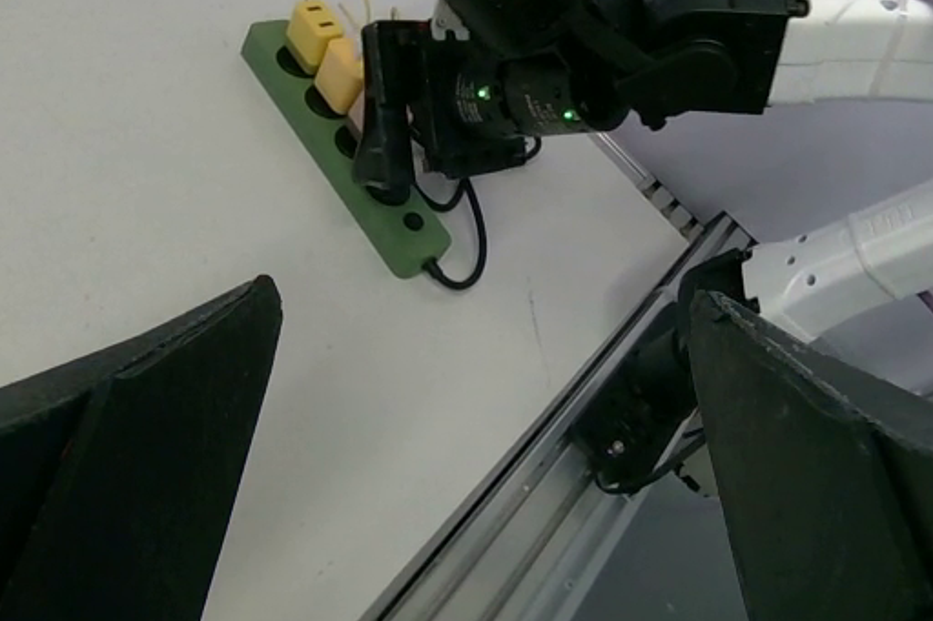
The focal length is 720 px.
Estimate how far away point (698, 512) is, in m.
0.56
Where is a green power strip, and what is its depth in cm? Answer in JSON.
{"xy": [407, 232], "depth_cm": 54.4}
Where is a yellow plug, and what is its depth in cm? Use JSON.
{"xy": [314, 26], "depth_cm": 54.7}
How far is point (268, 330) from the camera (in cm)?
14.4
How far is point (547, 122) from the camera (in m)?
0.39
